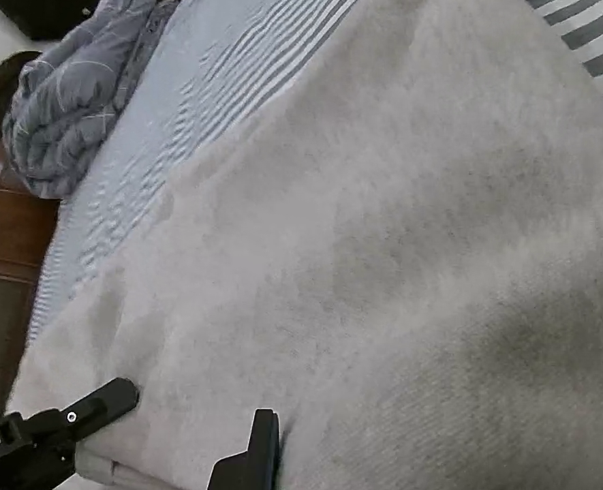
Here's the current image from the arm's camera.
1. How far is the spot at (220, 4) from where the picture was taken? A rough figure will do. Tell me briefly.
Roughly 565 millimetres from the viewpoint.
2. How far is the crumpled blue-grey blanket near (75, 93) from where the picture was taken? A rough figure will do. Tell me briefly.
Roughly 912 millimetres from the viewpoint.
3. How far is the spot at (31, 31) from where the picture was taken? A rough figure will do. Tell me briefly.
Roughly 1739 millimetres from the viewpoint.
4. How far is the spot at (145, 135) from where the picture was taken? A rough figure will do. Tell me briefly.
Roughly 540 millimetres from the viewpoint.
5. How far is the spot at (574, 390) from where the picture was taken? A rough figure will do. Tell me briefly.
Roughly 64 millimetres from the viewpoint.
